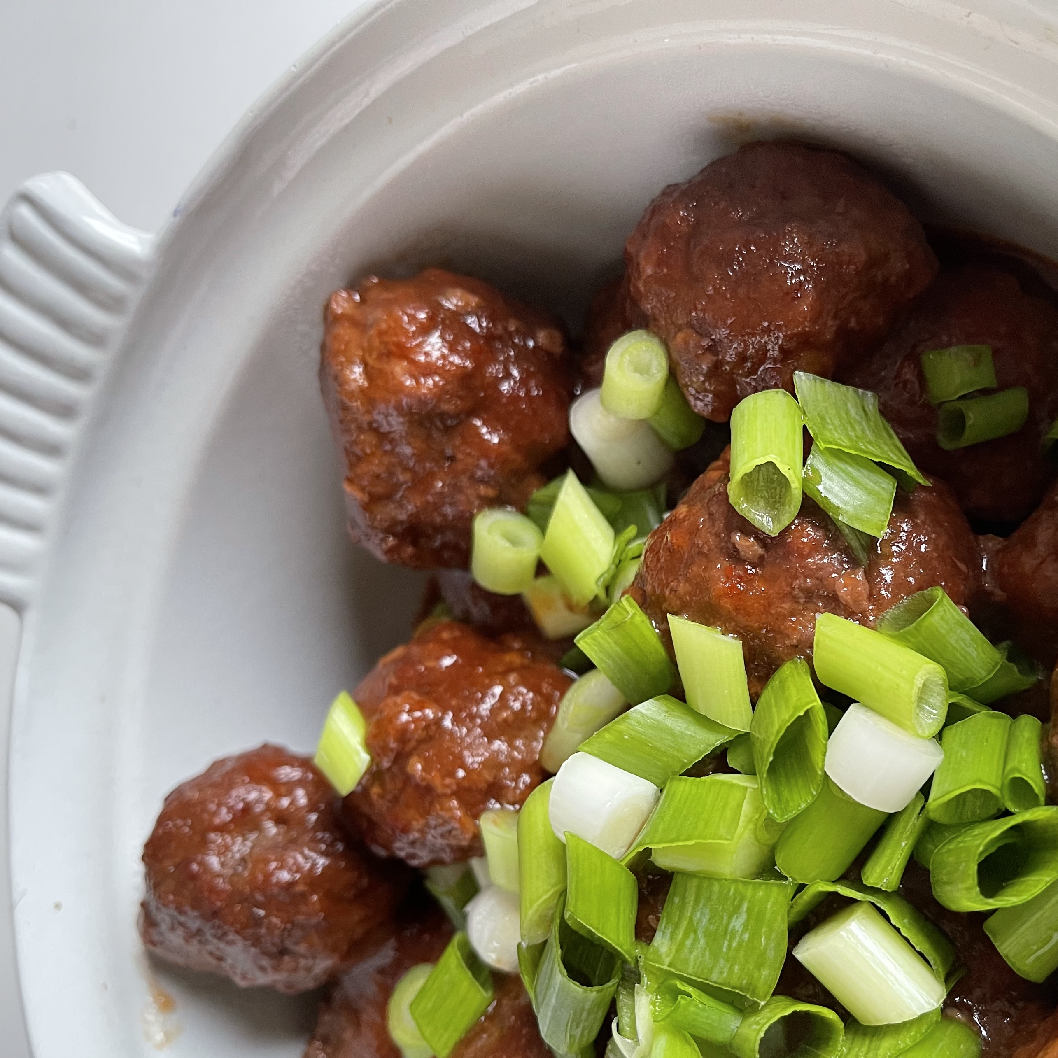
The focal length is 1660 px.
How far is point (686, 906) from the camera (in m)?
0.179
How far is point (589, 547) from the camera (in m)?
0.202
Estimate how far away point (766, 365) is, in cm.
18.8
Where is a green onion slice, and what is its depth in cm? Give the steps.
Pixel: (788, 741)
Edge pixels: (787, 820), (793, 658)
Span in pixels = sqrt((793 - 787)^2 + (820 - 658)^2) = 162 px
True span ≈ 1.7 cm
Distance from the camera = focal length * true span / span in pixels = 1660 * 1.7 / 162 = 17.4 cm
